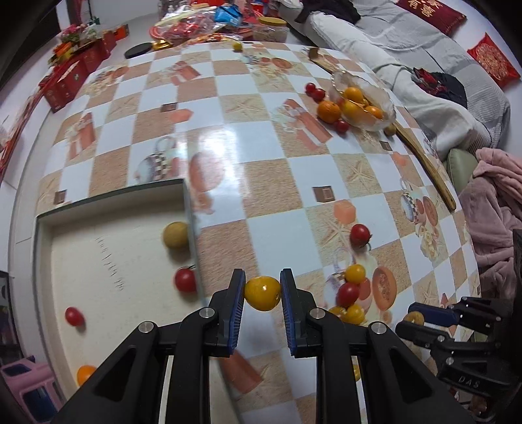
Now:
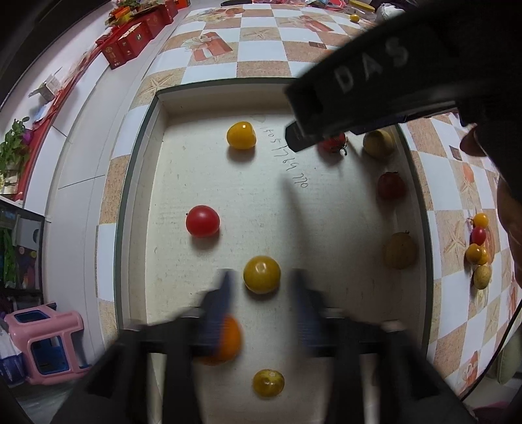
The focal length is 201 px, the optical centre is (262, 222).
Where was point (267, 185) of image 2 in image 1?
[101, 289]
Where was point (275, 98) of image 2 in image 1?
[102, 209]
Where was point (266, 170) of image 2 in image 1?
[100, 277]
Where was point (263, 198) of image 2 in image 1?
[100, 298]
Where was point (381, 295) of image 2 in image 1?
hidden
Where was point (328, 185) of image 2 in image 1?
[137, 285]
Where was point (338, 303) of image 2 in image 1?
hidden
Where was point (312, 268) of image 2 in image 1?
hidden
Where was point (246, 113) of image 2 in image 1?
[89, 224]
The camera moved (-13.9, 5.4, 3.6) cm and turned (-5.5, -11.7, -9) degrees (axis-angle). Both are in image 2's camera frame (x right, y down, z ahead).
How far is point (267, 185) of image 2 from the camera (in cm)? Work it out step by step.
Same point in image 1: (101, 289)
Lens distortion: too large to triangulate
Estimated depth ≈ 14.4 cm
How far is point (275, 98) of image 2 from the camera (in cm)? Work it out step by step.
Same point in image 1: (102, 209)
Lens distortion: too large to triangulate
Estimated depth ≈ 15.3 cm
